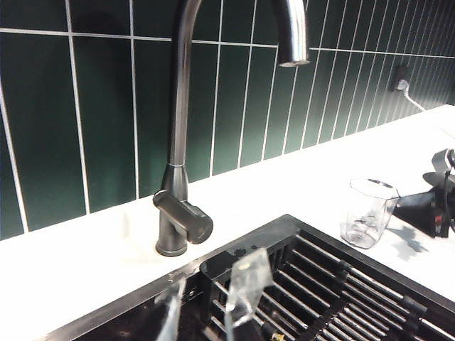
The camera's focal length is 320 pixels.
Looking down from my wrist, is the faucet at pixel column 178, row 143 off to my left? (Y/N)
Y.
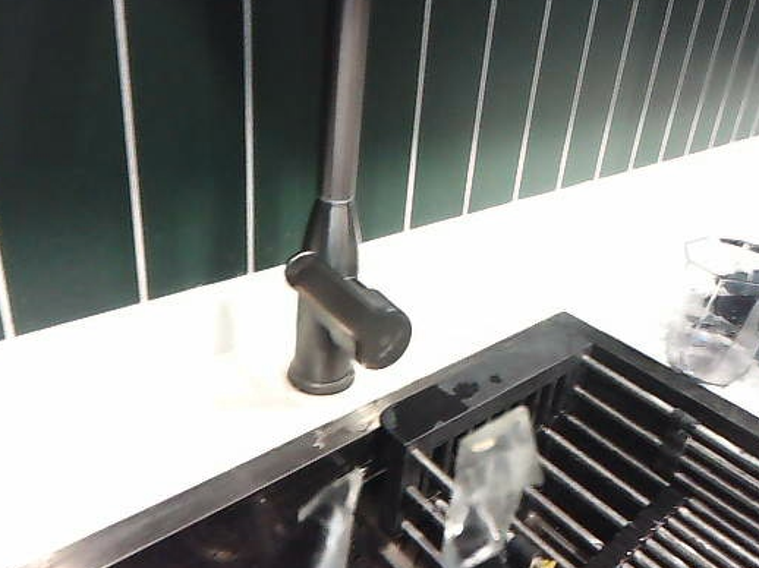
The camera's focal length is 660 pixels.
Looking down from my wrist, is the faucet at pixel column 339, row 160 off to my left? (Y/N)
Y.
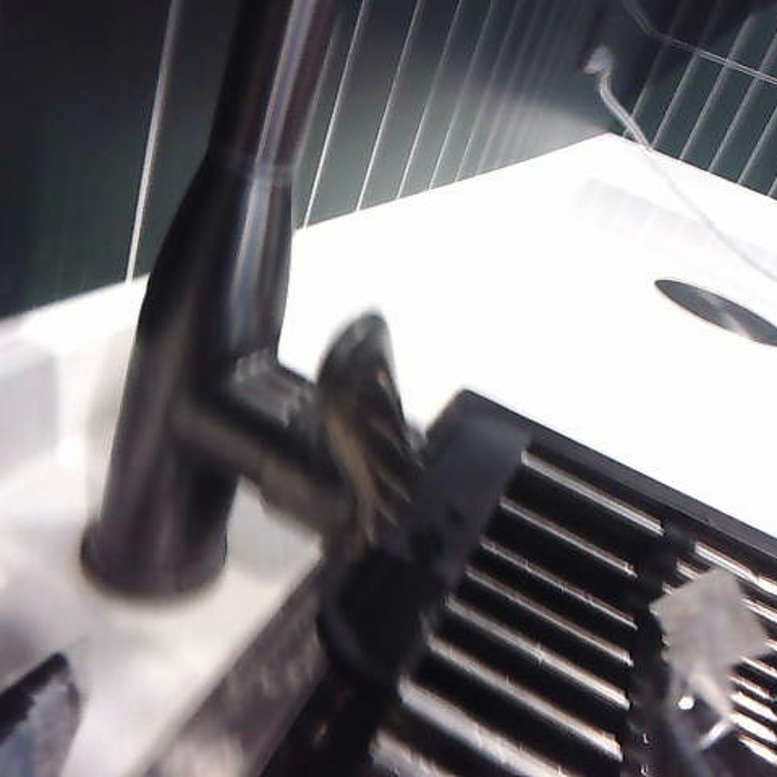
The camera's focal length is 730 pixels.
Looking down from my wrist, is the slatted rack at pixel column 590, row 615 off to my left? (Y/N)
N.
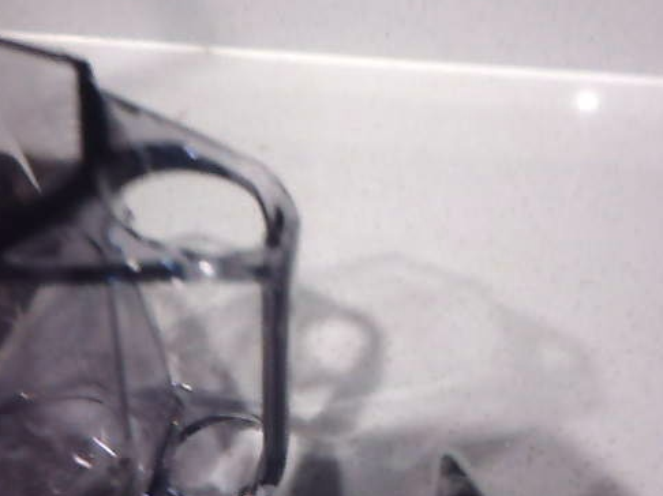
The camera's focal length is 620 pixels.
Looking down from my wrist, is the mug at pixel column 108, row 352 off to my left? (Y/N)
Y.
